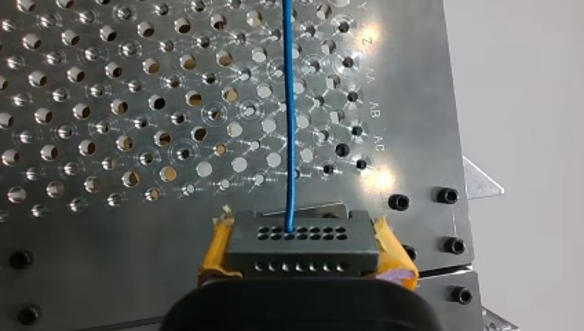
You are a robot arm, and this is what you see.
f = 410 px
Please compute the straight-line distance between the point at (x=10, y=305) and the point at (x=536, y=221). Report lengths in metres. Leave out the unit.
0.327
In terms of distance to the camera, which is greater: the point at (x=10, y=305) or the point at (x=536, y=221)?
point at (x=536, y=221)
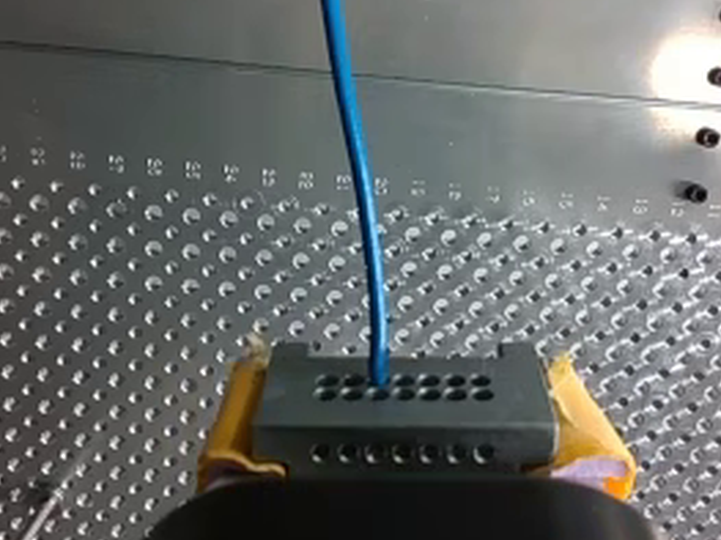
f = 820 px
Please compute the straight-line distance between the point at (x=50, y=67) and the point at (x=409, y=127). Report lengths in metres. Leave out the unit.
0.185
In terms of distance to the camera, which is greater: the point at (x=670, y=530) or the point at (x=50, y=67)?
point at (x=670, y=530)
